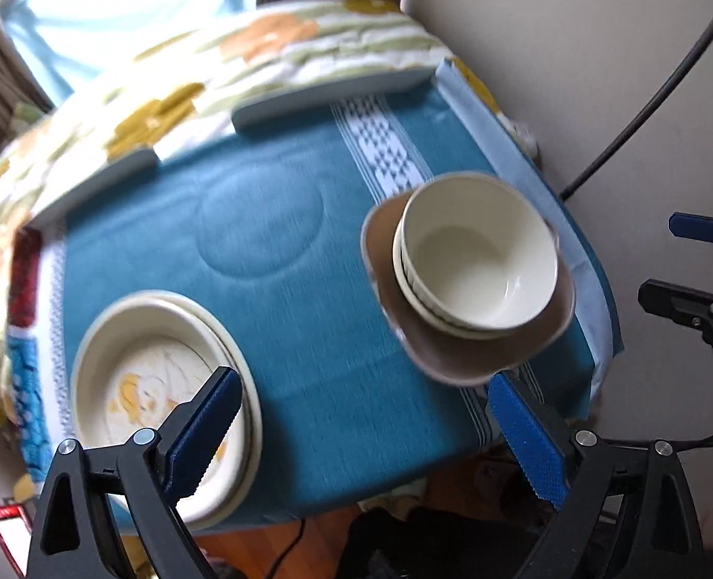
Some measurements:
- distance from the surface at [314, 442] to the blue-clothed table seen at [264, 288]: 14.0cm
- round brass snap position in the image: No round brass snap in this image
- pixel of the brown handled dish: [469, 352]
